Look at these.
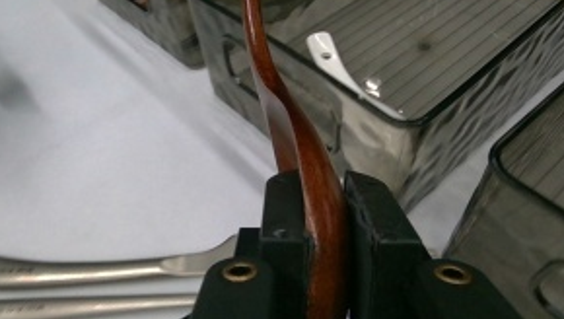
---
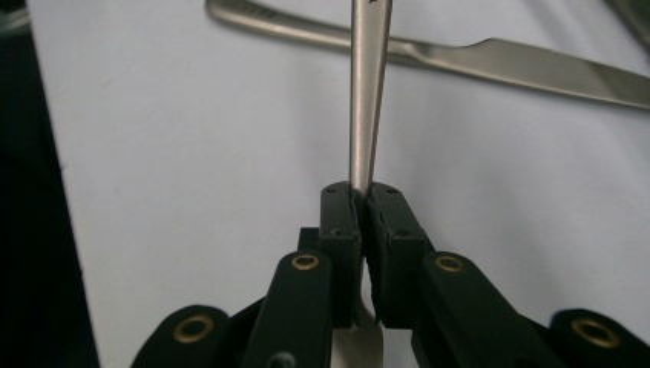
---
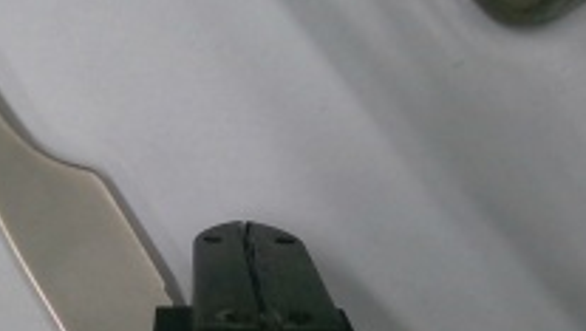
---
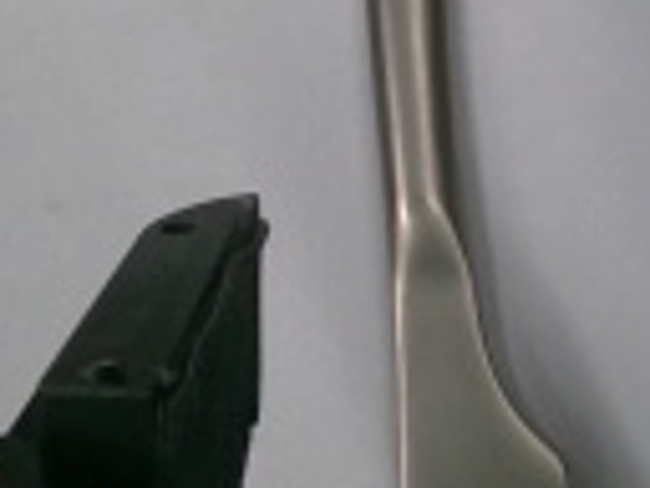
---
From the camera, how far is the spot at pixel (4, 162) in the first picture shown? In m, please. 0.26 m
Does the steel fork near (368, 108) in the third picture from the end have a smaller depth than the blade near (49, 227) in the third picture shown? yes
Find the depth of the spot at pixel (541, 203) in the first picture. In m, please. 0.13 m
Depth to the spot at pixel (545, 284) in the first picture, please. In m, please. 0.14 m
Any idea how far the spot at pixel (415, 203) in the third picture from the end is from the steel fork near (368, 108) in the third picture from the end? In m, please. 0.06 m
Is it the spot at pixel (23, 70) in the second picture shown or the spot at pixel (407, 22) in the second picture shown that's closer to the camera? the spot at pixel (407, 22) in the second picture shown
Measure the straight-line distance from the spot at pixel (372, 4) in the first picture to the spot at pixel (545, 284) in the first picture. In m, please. 0.25 m
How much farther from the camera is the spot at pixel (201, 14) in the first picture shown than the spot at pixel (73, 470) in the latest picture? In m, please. 0.15 m
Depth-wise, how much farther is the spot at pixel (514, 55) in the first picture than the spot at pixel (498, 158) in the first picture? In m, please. 0.04 m
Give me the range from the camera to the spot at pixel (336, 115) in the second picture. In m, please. 0.15 m
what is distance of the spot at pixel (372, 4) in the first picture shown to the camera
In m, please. 0.33 m
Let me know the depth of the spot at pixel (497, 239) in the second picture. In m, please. 0.13 m
